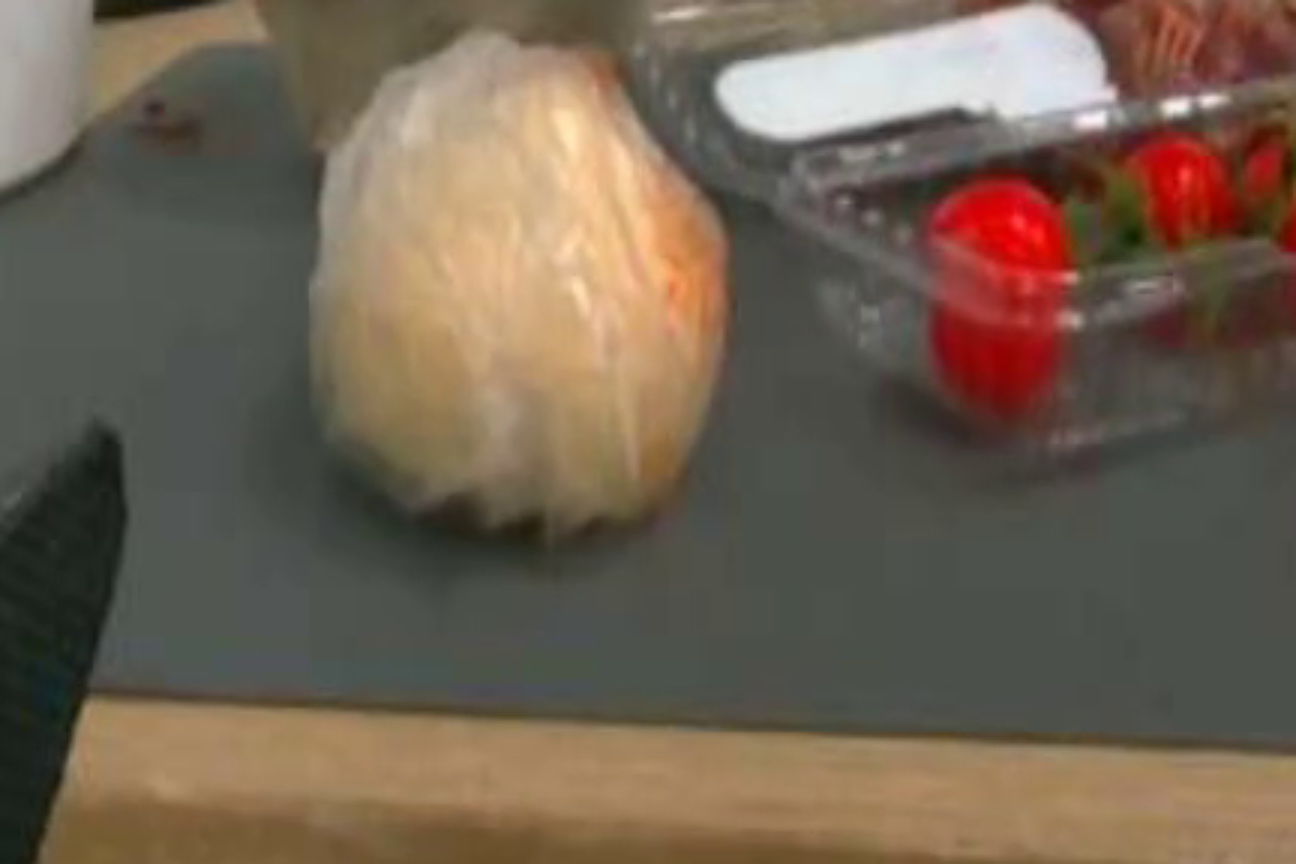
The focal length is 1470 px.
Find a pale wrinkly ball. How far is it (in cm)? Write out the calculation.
Location: (523, 265)
Edge pixels: (320, 258), (725, 308)
Span in the image = √((725 − 320)² + (308 − 258)²) = 408 px
Physical span ≈ 7.3 cm
Depth = focal length × physical span ÷ span in the image = 1470 × 7.3 ÷ 408 = 26.3 cm
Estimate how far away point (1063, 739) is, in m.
0.21
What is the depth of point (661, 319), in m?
0.26
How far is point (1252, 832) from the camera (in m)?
0.19
